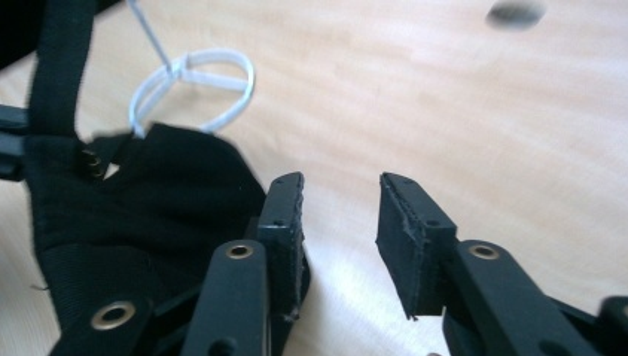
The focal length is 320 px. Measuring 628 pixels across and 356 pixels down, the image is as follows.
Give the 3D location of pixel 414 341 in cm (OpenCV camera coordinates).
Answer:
(5.5, 9.0, 17.6)

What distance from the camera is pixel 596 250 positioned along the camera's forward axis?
18.9cm

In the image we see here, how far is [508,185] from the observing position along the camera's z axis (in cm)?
22.5

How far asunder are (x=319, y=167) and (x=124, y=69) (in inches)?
13.77

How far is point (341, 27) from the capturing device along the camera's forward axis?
0.403 metres

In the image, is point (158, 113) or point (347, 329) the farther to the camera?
point (158, 113)

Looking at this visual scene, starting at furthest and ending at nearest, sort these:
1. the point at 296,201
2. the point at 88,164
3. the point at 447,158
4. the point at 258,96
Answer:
the point at 258,96 > the point at 447,158 > the point at 88,164 > the point at 296,201

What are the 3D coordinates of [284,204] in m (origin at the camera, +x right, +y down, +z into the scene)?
(-0.007, 0.007, 0.084)

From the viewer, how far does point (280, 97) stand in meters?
0.336

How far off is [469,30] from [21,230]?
1.572ft

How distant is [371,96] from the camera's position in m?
0.311

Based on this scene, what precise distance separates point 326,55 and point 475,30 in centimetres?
16.2

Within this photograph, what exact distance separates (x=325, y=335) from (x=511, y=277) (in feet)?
0.485

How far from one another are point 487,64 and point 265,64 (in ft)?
0.774

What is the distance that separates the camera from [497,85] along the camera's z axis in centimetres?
28.9

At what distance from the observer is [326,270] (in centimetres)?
21.1

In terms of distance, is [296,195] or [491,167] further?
[491,167]

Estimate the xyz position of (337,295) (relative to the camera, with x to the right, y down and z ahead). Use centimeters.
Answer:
(1.4, 7.3, 20.0)

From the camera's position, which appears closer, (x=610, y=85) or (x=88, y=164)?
(x=88, y=164)

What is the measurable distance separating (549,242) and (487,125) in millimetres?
105

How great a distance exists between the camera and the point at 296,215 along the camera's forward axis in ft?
0.268

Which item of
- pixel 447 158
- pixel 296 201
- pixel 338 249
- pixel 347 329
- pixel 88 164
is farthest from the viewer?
pixel 447 158

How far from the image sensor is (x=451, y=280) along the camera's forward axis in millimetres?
69
